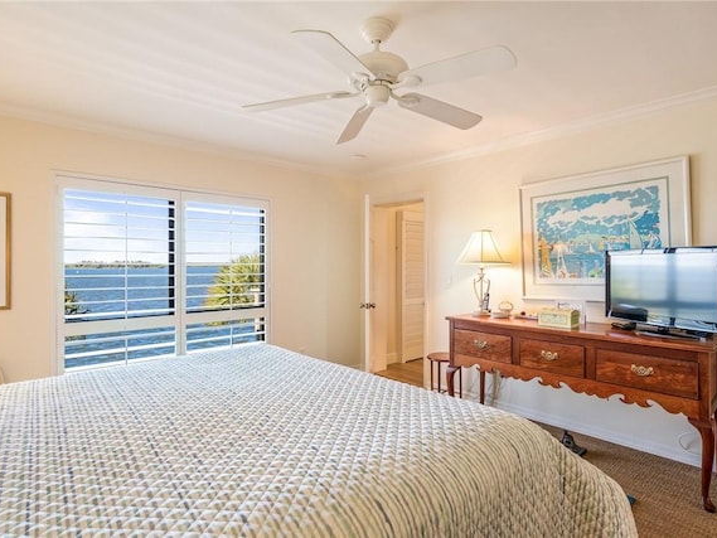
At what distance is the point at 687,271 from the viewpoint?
2.31m

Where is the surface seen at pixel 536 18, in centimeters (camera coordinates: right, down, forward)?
(79, -112, 179)

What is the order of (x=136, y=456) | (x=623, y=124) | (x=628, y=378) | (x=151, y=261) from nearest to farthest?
(x=136, y=456) < (x=628, y=378) < (x=623, y=124) < (x=151, y=261)

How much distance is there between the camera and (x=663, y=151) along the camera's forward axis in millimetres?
2695

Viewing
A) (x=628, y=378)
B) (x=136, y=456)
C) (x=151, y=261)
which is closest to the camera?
(x=136, y=456)

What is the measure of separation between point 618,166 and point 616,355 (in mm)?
1384

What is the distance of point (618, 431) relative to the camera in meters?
2.90

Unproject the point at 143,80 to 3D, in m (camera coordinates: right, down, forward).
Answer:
(-1.26, -1.11, 2.42)

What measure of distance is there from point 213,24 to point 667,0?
1.97 m

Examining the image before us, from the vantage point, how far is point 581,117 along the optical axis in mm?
2970

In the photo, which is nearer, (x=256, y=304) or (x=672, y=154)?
(x=672, y=154)

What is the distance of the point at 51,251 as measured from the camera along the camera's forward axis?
3030 millimetres

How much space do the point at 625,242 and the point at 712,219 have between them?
1.59 feet

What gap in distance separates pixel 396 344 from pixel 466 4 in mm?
4317

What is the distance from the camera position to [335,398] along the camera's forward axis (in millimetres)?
1587

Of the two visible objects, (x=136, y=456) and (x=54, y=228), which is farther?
(x=54, y=228)

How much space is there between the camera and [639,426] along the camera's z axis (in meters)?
2.80

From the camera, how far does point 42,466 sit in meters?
1.07

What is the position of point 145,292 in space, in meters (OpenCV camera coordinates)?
(-1.77, 0.20, 3.43)

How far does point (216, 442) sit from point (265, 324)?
9.83ft

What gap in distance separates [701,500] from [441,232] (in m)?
2.69

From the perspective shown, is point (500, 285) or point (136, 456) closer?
point (136, 456)

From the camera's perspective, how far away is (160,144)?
3.52m
